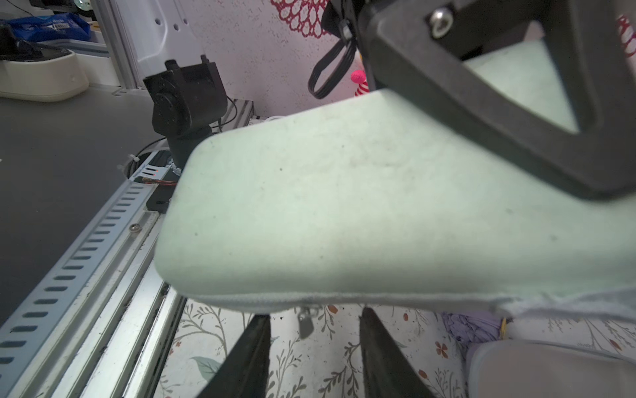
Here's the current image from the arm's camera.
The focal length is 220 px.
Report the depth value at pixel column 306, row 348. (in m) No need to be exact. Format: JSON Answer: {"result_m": 0.22}
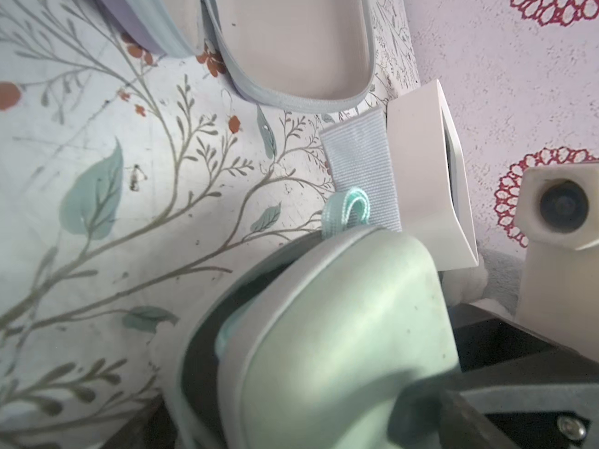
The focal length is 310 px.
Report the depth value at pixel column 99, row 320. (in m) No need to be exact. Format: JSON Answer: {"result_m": 0.09}
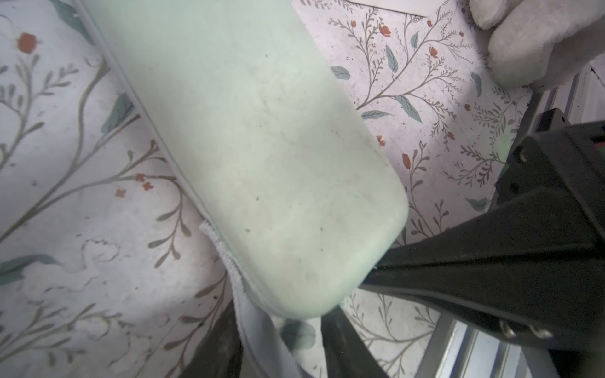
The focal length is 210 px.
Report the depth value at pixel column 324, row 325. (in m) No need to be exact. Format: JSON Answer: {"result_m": 0.09}
